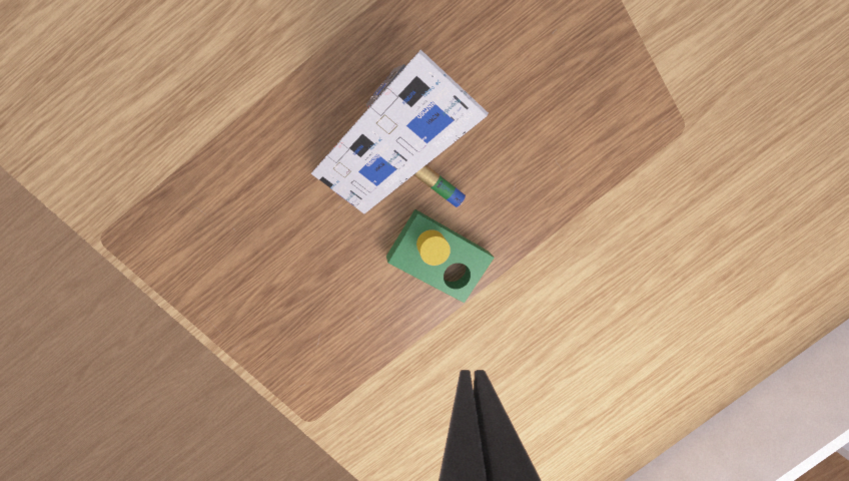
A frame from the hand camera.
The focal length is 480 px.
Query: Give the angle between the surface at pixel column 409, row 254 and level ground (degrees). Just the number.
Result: 0
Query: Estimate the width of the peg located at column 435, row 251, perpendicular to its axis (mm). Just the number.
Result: 34
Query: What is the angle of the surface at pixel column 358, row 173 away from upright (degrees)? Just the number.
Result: 46
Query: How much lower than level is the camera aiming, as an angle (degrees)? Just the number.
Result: 70
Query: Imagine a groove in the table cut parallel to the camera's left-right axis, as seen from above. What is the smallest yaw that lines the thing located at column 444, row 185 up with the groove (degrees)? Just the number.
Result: 38
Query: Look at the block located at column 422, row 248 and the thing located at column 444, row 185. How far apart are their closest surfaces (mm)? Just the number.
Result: 27
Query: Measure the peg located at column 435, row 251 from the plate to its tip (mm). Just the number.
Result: 27
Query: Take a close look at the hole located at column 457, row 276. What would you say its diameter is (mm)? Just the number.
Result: 34
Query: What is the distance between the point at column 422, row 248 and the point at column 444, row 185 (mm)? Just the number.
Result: 77
